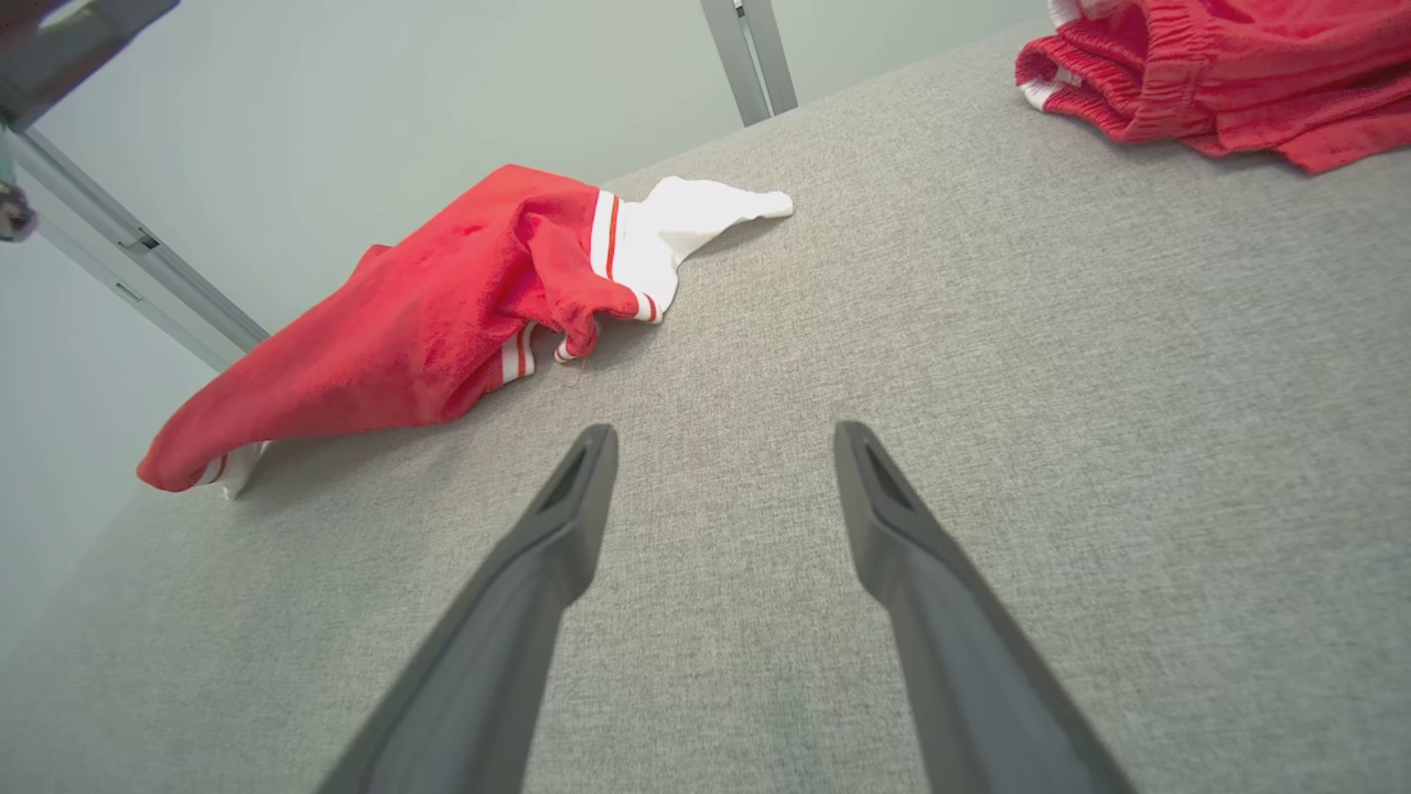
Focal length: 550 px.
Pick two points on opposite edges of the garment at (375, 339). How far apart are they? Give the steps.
Real size ≈ 32.9 cm
Opposite edges: (152, 444), (716, 182)
Size in the image = √((716 - 152)² + (444 - 182)²) = 622 px
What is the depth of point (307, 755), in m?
0.211
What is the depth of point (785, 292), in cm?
24.8
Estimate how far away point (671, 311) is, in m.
0.273
